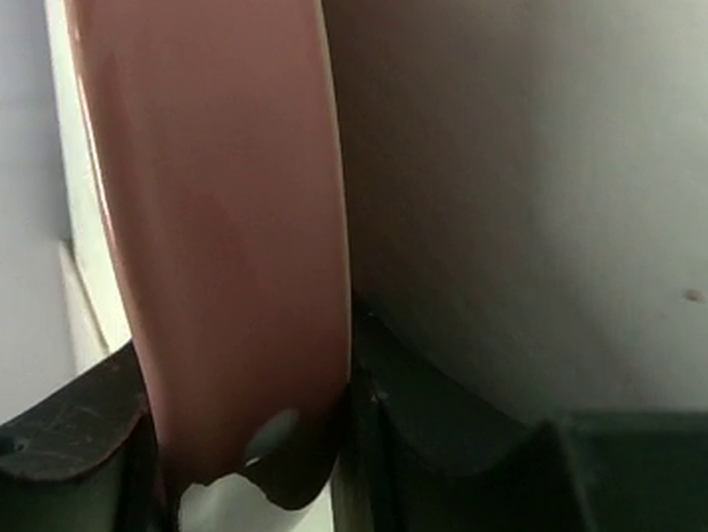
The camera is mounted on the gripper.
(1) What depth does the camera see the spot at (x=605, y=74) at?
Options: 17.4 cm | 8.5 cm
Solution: 8.5 cm
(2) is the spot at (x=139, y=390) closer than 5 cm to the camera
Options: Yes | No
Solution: No
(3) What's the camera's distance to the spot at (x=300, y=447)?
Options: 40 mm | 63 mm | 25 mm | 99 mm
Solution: 99 mm
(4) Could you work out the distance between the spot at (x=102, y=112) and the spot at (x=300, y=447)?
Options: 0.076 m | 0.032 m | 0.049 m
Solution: 0.049 m
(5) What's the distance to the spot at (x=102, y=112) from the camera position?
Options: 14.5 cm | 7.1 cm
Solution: 7.1 cm
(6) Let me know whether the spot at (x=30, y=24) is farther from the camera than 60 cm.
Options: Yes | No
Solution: No
